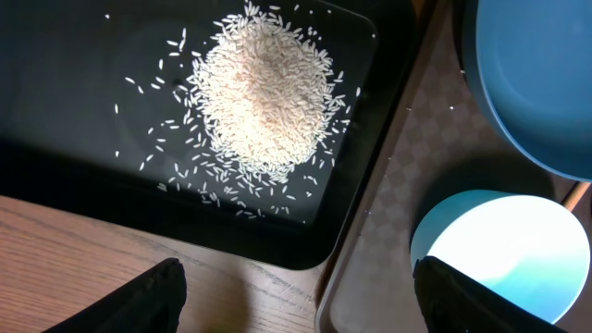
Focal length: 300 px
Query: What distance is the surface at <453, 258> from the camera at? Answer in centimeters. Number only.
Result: 25.2
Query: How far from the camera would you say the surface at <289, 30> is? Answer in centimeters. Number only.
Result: 20.2
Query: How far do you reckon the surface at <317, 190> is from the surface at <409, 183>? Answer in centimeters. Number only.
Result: 7.2
